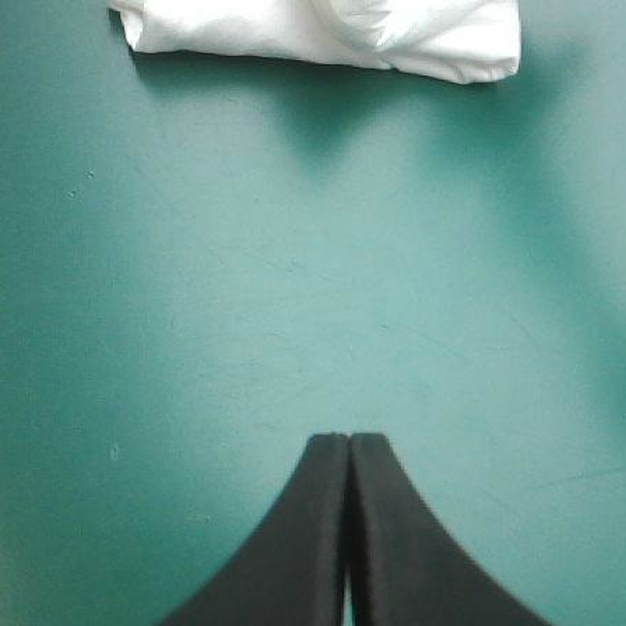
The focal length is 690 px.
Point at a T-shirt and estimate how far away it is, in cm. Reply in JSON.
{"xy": [323, 32], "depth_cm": 38.3}
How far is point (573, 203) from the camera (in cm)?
39.9
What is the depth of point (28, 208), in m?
0.346
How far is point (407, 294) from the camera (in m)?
0.367
